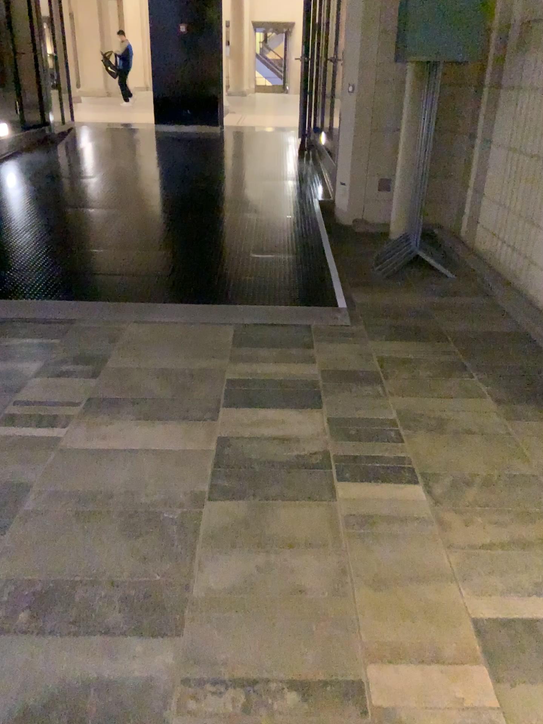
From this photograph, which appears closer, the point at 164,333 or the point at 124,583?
the point at 124,583

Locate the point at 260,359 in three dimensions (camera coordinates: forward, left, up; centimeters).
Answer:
(308, 6, 1)

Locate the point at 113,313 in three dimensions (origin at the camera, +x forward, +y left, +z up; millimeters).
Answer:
(3591, 945, 287)

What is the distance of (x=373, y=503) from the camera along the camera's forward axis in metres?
2.06

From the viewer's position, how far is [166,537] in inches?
74.8

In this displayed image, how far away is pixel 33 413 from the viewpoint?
2547 millimetres

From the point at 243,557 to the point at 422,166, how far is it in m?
3.77

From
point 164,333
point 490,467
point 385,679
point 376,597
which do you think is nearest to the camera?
point 385,679

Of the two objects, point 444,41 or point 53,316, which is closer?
point 53,316

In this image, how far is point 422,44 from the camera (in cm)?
393

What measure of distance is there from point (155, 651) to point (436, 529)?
946 millimetres

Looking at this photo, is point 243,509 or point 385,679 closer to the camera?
point 385,679

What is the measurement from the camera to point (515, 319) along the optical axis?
3.63 metres

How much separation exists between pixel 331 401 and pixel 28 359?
5.04 ft

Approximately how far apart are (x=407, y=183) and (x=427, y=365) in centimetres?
217

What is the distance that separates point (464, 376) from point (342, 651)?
5.67 ft

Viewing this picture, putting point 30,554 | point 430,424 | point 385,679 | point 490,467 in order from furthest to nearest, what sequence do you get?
point 430,424 > point 490,467 > point 30,554 > point 385,679

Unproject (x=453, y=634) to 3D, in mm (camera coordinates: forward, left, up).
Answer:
(1589, -476, -713)

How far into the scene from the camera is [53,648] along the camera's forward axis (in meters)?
1.53

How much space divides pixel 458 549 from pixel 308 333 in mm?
1727

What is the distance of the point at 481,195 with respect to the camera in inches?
188

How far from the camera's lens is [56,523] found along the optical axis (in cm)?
194

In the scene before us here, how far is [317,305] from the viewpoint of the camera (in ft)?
12.5
